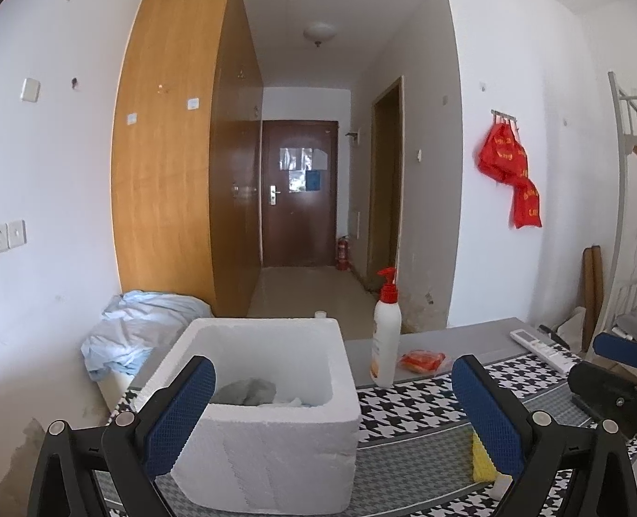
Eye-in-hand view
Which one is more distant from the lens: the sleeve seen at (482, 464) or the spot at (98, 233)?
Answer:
Looks like the spot at (98, 233).
